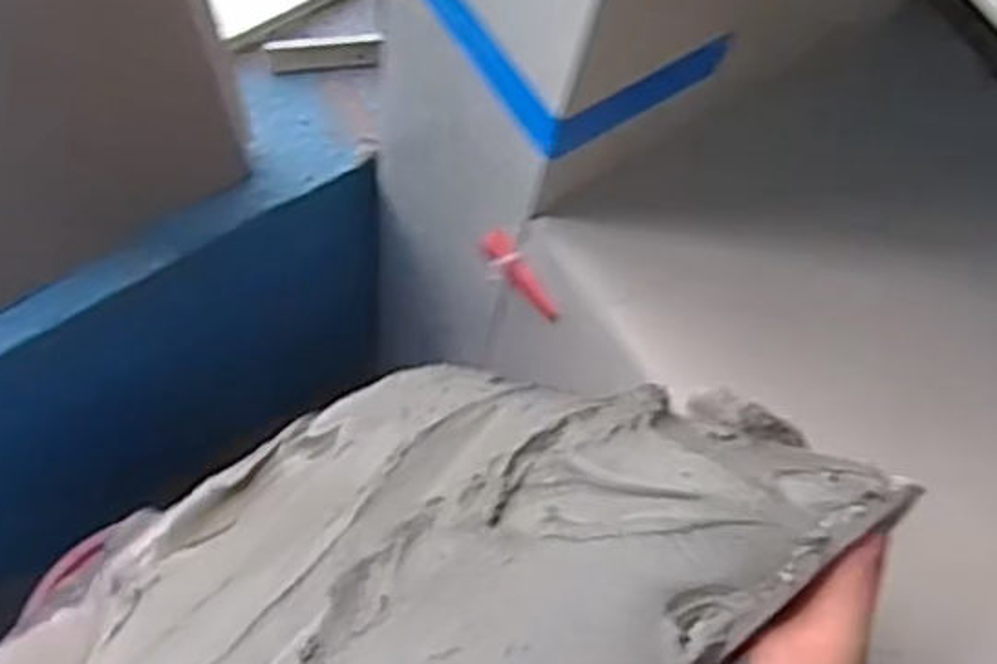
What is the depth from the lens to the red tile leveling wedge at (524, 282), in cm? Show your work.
Edges: (492, 230), (552, 324)
Physical size across the line of sight ≈ 7.8 cm
Apparent size = √((552 − 492)² + (324 − 230)²) = 112 px
Focal length ≈ 1070 px
Distance = focal length × physical size ÷ apparent size = 1070 × 7.8 ÷ 112 = 74.5 cm
